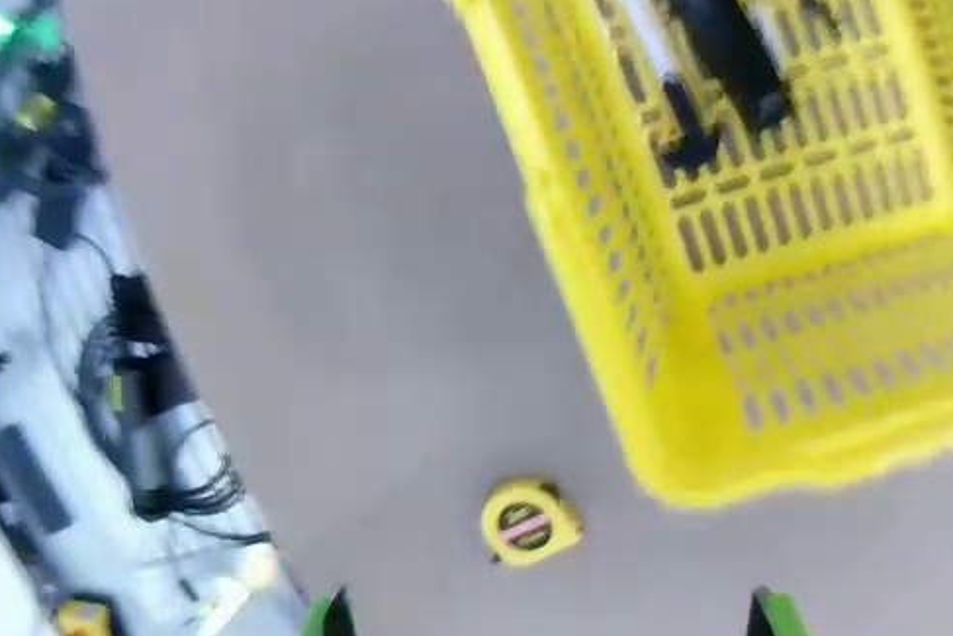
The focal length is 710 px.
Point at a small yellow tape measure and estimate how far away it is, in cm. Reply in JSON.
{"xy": [529, 521], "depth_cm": 42.5}
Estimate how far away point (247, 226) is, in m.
0.404
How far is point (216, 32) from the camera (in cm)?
36.1
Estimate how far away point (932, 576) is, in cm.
42.6
